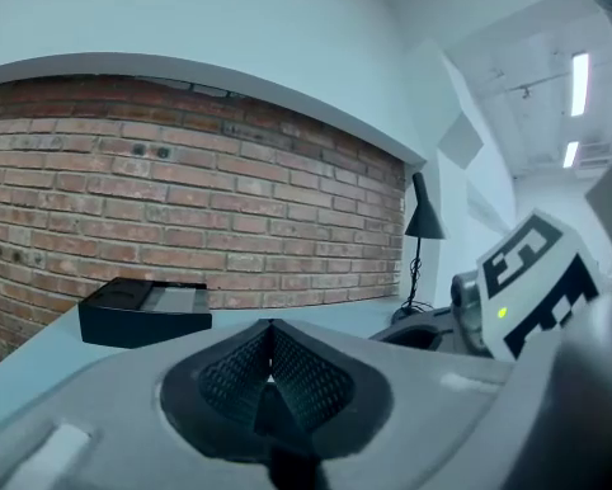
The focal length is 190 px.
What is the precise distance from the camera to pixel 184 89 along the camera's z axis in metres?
0.405

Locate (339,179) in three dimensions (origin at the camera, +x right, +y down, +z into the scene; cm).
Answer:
(13.7, -25.5, 72.9)

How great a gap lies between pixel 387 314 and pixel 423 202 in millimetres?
409

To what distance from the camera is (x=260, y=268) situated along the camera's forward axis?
58.8cm

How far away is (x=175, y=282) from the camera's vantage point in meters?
0.446

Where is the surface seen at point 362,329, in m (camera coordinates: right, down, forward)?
(0.167, 0.246, 0.540)

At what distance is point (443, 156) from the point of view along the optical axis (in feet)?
2.713

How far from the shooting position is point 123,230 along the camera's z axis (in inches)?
14.63

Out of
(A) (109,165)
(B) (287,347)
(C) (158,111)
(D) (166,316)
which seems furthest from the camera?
(C) (158,111)

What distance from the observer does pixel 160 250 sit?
1.409ft

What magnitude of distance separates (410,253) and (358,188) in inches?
17.34

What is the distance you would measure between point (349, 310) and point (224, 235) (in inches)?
20.15

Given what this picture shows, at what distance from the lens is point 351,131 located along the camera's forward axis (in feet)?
2.188

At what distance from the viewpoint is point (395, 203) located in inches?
36.40

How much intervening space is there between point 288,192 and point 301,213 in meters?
0.086

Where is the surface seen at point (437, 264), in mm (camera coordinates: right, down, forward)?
(592, 95, 801)

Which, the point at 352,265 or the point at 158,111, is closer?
the point at 158,111

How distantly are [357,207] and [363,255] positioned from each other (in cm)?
20.6

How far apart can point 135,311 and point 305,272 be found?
1.693 feet

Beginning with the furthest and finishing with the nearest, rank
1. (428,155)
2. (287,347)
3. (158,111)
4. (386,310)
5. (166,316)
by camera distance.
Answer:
(428,155) → (386,310) → (158,111) → (166,316) → (287,347)

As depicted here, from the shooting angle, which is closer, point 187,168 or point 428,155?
point 187,168

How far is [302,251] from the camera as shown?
66.2cm

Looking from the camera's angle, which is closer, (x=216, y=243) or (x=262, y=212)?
(x=216, y=243)
